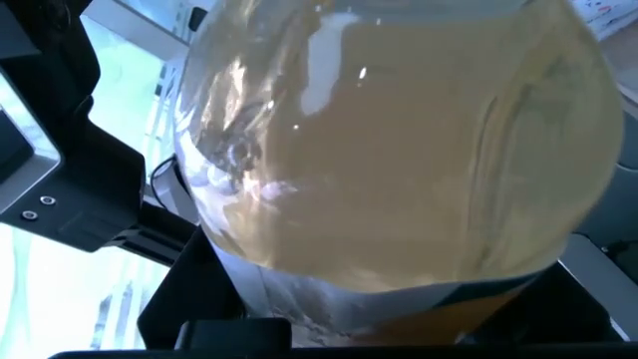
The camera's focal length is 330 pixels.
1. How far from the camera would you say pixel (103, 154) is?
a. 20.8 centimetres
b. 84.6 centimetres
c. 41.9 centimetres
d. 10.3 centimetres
a
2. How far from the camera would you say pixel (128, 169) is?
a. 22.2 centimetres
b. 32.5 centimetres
a
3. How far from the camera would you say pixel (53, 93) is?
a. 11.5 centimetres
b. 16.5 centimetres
b
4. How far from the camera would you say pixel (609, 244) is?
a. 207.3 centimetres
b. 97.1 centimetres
b
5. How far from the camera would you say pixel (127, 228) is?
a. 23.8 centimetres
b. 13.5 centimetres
a
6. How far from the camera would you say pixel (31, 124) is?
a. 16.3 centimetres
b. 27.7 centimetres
a
